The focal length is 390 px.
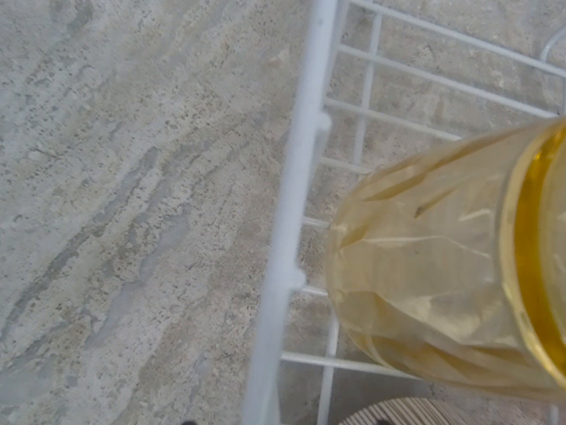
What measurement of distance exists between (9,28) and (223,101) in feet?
0.305

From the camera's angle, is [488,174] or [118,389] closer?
[488,174]

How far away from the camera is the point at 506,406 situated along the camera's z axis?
0.197 meters

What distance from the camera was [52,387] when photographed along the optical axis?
0.504 feet

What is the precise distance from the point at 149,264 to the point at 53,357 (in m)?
0.049

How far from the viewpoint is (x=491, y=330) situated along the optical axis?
0.277 feet

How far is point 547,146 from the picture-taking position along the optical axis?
0.274 ft

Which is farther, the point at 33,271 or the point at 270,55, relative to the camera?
the point at 270,55

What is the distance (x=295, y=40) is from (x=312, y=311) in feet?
0.409

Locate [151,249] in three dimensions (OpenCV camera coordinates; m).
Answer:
(-0.056, 0.015, 0.169)

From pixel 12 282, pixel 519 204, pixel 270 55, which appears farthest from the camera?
pixel 270 55

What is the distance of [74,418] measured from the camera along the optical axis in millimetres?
154

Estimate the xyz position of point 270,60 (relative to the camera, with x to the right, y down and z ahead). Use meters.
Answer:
(-0.006, -0.069, 0.193)

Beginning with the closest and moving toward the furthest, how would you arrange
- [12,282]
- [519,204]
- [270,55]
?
[519,204]
[12,282]
[270,55]

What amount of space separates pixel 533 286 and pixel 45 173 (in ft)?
0.570

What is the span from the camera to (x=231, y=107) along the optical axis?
185 millimetres

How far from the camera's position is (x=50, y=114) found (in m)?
0.167

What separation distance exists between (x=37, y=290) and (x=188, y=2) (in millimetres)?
137

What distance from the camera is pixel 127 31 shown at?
0.587 feet

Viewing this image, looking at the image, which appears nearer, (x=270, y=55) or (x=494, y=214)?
(x=494, y=214)

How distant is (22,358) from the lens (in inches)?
6.01

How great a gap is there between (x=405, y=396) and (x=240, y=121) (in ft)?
0.477

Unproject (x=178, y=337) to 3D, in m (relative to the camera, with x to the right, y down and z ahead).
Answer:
(-0.044, 0.050, 0.167)
